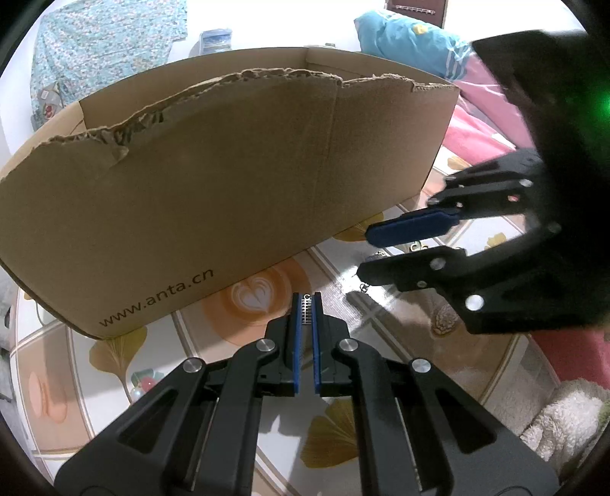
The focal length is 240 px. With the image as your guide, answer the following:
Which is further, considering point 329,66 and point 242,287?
point 329,66

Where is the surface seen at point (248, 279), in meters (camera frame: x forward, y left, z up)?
(0.140, 0.036, -0.022)

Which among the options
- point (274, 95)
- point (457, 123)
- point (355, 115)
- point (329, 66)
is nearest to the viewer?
point (274, 95)

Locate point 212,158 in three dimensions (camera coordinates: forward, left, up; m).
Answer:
(0.073, 0.033, 0.029)

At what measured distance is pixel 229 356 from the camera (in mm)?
108

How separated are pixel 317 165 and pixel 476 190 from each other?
3.58 inches

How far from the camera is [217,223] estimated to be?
0.096m

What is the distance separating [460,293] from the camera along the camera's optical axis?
7.9 centimetres

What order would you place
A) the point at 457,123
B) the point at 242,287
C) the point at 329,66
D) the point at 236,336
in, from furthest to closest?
the point at 457,123 > the point at 329,66 > the point at 242,287 > the point at 236,336

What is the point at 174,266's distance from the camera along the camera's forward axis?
9.7 centimetres

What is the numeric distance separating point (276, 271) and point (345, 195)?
0.064 meters

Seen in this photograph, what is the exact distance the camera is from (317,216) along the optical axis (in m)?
0.137

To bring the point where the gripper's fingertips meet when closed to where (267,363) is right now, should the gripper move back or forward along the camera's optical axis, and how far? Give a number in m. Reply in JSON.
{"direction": "back", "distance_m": 0.056}

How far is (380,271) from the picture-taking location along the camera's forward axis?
11.9 centimetres

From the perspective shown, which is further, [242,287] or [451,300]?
[242,287]

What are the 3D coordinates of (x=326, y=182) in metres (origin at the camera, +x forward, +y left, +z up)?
(0.120, -0.011, 0.032)

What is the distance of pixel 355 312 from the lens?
132 mm

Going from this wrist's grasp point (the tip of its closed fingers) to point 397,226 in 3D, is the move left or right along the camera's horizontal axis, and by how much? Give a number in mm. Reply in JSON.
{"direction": "right", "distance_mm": 50}

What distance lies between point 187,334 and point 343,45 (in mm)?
1670

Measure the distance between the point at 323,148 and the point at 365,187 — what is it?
0.182 ft

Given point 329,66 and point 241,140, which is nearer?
point 241,140

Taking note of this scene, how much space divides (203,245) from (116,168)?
5.5 centimetres

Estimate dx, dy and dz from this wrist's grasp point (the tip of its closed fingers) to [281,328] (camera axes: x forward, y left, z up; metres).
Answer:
(-0.038, 0.010, -0.001)

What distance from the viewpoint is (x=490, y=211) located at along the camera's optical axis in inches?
3.93

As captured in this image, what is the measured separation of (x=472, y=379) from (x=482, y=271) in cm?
9.0

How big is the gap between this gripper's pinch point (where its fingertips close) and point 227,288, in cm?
4.8

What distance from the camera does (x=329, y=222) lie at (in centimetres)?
15.0
